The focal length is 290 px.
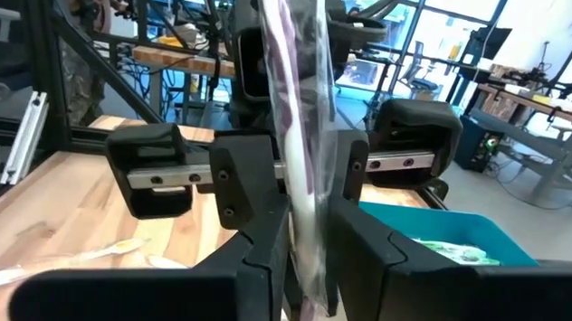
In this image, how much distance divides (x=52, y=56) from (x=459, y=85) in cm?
413.6

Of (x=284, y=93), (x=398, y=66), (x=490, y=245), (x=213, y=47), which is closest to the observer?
(x=284, y=93)

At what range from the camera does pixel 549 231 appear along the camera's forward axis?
7.479 ft

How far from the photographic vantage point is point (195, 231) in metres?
0.419

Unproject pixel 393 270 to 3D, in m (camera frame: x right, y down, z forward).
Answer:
(0.021, 0.021, 0.057)

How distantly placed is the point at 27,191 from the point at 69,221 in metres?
0.098

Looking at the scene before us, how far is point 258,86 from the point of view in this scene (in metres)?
0.170

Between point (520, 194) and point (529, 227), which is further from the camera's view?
point (520, 194)

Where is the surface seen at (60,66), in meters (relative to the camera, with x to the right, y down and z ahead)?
(-0.364, -0.152, 0.468)

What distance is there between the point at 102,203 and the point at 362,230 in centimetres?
45.8

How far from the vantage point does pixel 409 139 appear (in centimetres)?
17.3

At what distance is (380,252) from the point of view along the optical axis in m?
0.064

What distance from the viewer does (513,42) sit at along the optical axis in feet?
11.440

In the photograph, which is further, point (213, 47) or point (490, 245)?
point (213, 47)

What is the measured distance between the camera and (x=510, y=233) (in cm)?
212.6

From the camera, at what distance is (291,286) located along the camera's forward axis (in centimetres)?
10.3

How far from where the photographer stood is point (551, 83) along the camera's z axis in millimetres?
3082

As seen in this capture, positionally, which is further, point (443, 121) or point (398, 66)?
point (398, 66)

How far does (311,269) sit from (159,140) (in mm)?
96

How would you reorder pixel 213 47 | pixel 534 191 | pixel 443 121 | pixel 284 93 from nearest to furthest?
pixel 284 93 < pixel 443 121 < pixel 213 47 < pixel 534 191

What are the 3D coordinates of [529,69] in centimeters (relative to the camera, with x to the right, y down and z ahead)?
(276.6, -103.6, 332.4)

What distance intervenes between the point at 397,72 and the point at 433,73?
1.508 feet

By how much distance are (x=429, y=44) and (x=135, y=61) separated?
12.457 feet
